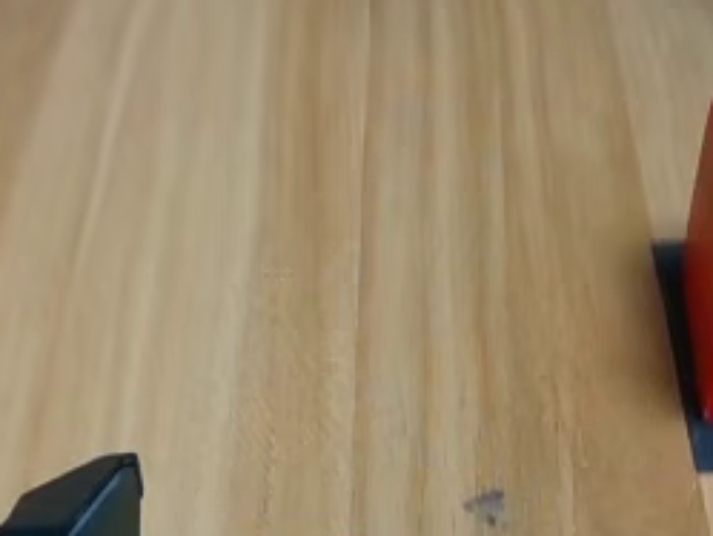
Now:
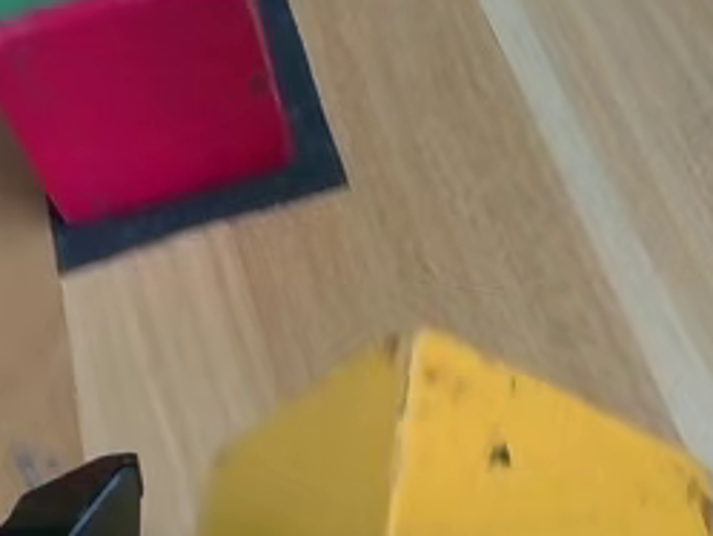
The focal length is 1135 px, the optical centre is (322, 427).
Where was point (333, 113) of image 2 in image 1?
out of view
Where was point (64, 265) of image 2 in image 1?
[701, 463]
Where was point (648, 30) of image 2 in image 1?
out of view
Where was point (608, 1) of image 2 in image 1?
out of view
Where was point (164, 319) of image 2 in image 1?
out of view
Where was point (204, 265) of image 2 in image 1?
out of view
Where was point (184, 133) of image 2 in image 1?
out of view
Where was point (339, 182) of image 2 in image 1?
out of view
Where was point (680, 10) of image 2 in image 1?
out of view
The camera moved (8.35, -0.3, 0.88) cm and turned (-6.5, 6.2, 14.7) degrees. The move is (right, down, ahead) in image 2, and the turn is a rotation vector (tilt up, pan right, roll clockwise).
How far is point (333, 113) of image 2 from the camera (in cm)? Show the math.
Same point in image 1: out of view, so can't triangulate
Depth ≈ 19.6 cm
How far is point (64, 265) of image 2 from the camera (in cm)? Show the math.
Same point in image 1: (701, 463)
Lens distortion: small
Corrected for the turn = (701, 463) rotated by (6.5, -6.2, -14.7) degrees = (553, 256)
Shift in x = 553 - 64 = 489 px
Pixels from centre = 553 - 322 = 231 px
Depth = (focal length * move right - pixels from centre * move ahead) / shift = (1135 * 8.35 - 231 * 0.88) / 489 = (9477.25 - 203.28) / 489 = 9273.97 / 489 = 19.0 cm
